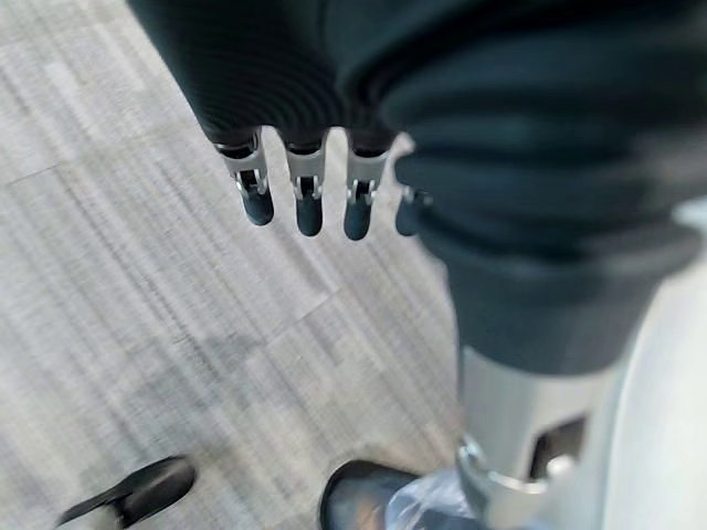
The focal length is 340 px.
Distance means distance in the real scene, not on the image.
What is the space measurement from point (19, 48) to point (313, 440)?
2.607 feet

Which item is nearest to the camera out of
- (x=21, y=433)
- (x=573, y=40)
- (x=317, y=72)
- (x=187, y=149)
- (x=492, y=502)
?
(x=573, y=40)

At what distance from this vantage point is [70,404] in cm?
48.0

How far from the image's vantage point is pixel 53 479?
0.457 metres

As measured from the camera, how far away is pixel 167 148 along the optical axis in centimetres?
59.3

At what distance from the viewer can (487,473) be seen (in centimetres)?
8.6

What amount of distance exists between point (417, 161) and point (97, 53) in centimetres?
78.2

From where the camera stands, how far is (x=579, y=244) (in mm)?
52

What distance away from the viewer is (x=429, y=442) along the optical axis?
67.4 cm

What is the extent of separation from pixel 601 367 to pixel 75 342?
2.065ft

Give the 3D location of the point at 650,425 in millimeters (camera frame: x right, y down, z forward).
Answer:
(397, 193, 473)

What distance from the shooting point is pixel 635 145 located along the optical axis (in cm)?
4.4

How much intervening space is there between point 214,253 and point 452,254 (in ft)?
1.933

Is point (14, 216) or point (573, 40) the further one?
point (14, 216)

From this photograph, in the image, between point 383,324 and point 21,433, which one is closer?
point 21,433

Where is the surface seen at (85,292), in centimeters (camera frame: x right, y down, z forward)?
(-40.6, 1.0, 51.1)

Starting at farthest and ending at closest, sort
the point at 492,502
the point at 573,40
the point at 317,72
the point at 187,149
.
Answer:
the point at 187,149, the point at 492,502, the point at 317,72, the point at 573,40

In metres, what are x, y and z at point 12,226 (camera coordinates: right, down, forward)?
(-0.498, -0.084, 0.491)

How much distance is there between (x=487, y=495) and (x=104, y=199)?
65.4 centimetres

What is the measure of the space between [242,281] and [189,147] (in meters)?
0.255

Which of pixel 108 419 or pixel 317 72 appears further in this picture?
pixel 108 419

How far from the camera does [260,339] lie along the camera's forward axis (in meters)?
0.589

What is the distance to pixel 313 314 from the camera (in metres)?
0.633
